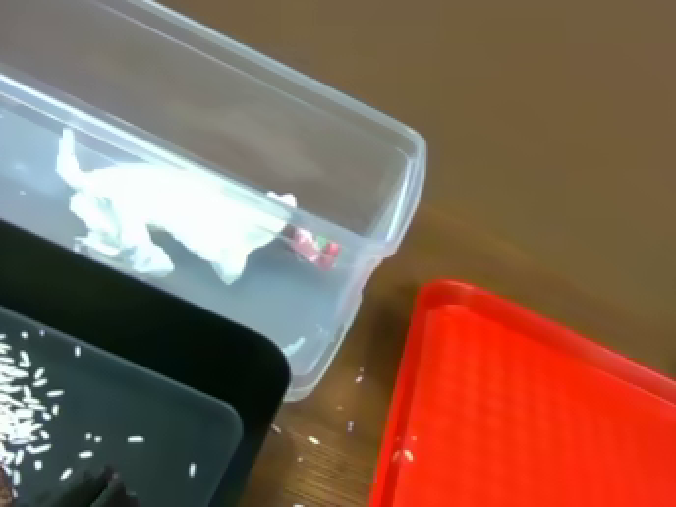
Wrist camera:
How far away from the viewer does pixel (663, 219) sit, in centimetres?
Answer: Around 57.9 centimetres.
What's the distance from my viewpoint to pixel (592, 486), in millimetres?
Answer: Around 363 millimetres.
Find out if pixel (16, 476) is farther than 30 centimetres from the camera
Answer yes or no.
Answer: No.
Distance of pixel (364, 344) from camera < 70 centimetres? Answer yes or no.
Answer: Yes.
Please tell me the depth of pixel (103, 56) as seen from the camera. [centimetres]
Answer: Around 46.2 centimetres.
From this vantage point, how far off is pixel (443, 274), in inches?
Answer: Around 20.3 inches.
